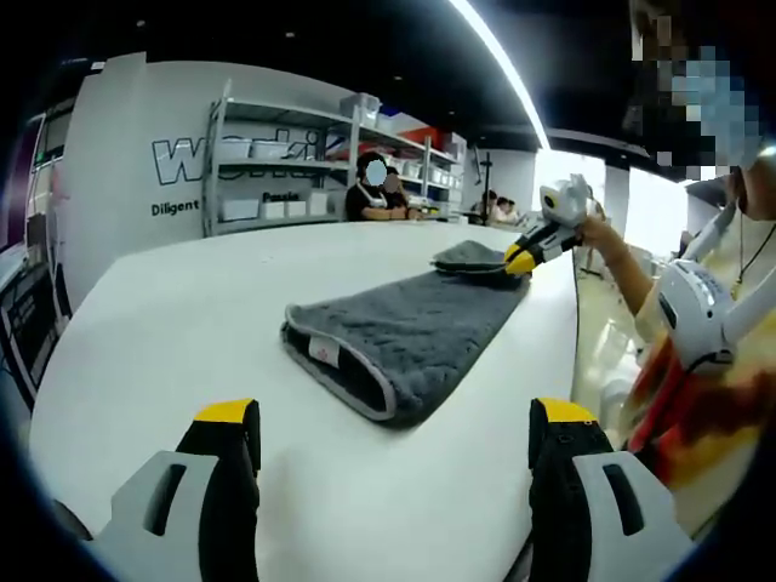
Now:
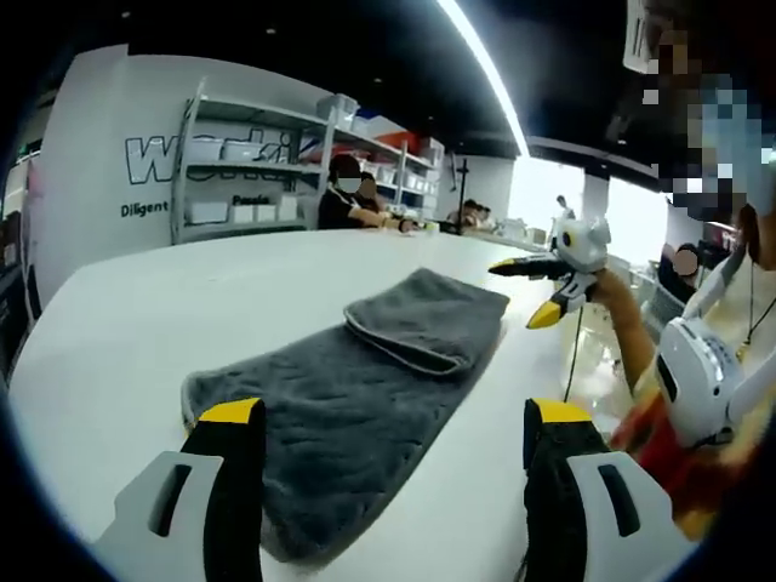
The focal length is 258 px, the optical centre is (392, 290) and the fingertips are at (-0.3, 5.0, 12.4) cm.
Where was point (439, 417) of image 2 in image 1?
[471, 351]
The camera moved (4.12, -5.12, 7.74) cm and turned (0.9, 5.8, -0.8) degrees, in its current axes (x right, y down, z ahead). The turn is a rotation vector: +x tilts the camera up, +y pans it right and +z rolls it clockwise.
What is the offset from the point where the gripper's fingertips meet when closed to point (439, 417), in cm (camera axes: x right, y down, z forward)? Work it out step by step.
Same point in image 1: (471, 351)
Lens distortion: too large to triangulate
Estimated depth ≈ 19.0 cm
Right of the camera ≈ 3.8 cm
Down from the camera ≈ 10.3 cm
Offset = (right, down, depth) - fingertips = (3.8, 10.3, 19.0) - (-0.3, 5.0, 12.4) = (4.1, 5.3, 6.6) cm
Between the fingers? no
